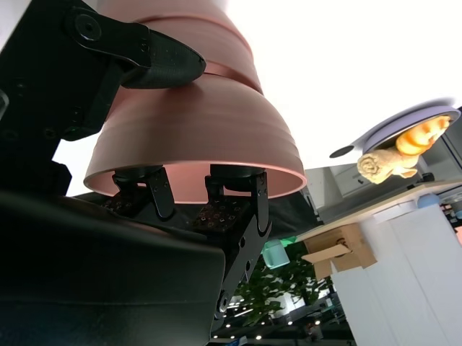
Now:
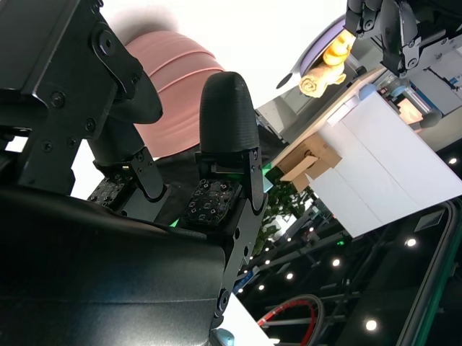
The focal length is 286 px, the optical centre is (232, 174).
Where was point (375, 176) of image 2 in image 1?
[410, 297]
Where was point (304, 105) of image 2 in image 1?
[355, 190]
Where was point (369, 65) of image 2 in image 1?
[438, 174]
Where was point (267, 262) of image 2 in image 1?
[258, 337]
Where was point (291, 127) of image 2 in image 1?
[333, 207]
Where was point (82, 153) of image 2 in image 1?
hidden
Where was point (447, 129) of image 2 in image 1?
out of view
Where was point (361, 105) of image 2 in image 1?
[417, 213]
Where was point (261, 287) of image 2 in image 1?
out of view
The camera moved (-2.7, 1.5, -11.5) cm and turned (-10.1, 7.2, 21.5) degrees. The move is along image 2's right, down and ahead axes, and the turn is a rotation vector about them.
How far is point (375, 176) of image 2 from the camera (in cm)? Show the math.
In image 1: (410, 297)
Lens distortion: small
Corrected for the turn = (410, 297) rotated by (10.1, -7.2, -21.5) degrees = (379, 177)
Shift in x = 379 - 375 = 4 px, too small to triangulate
Estimated depth ~ 213.9 cm
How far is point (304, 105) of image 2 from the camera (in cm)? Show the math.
In image 1: (355, 190)
Lens distortion: small
Corrected for the turn = (355, 190) rotated by (10.1, -7.2, -21.5) degrees = (305, 102)
Shift in y = 102 - 105 = -3 px, too small to triangulate
Estimated depth ~ 200.7 cm
